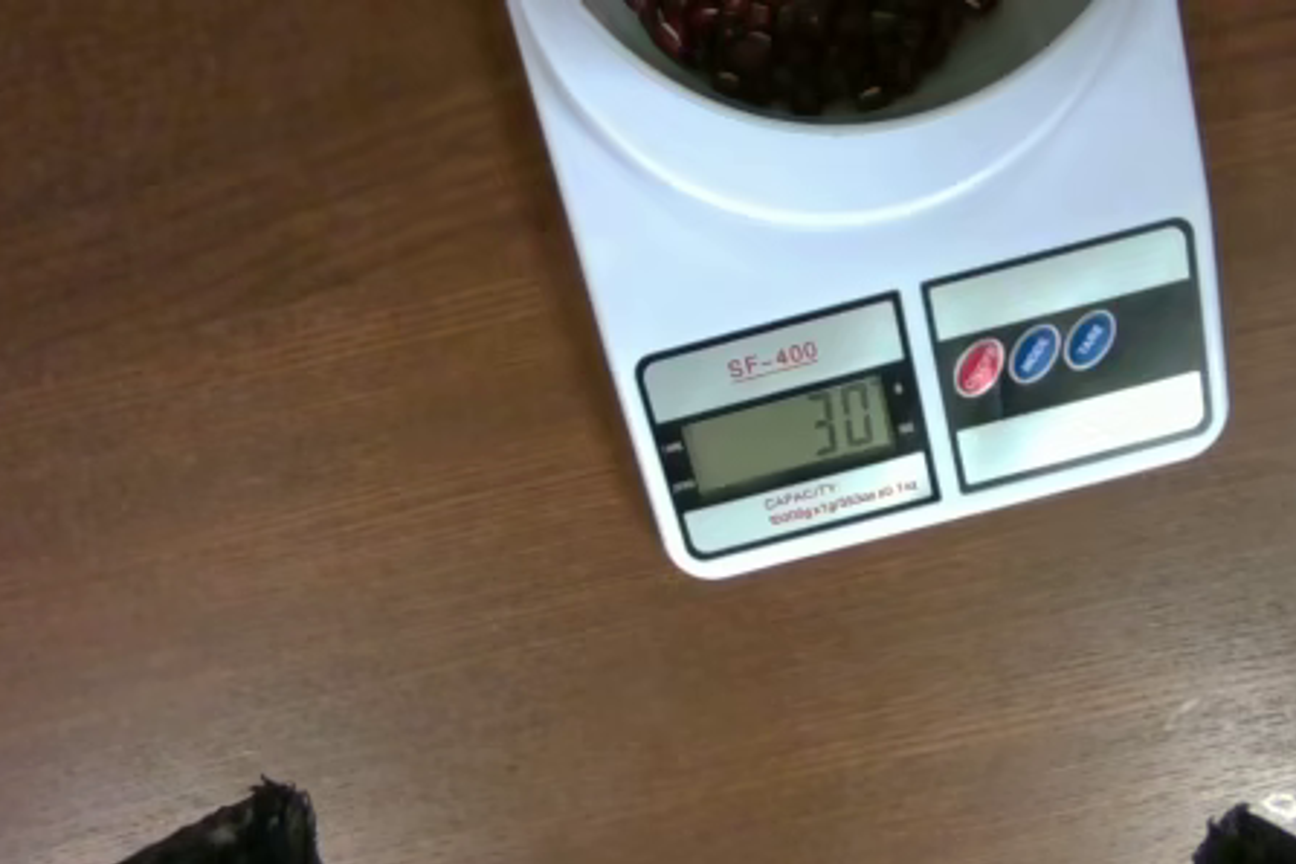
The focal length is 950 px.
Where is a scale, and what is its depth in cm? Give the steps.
Location: (903, 285)
Edge pixels: (591, 296), (1199, 144)
Apparent span = √((1199 − 591)² + (296 − 144)²) = 627 px
Actual span ≈ 15.3 cm
Distance = focal length × actual span ÷ apparent span = 950 × 15.3 ÷ 627 = 23.2 cm
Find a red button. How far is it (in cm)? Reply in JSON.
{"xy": [981, 363], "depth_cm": 23.9}
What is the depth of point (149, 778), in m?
0.28
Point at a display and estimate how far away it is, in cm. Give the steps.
Location: (824, 424)
Edge pixels: (692, 459), (884, 412)
Apparent span = √((884 − 692)² + (459 − 412)²) = 198 px
Actual span ≈ 5.1 cm
Distance = focal length × actual span ÷ apparent span = 950 × 5.1 ÷ 198 = 24.5 cm
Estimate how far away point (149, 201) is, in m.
0.25
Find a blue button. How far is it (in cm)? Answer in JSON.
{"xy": [1097, 331], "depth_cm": 23.8}
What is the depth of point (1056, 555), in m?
0.27
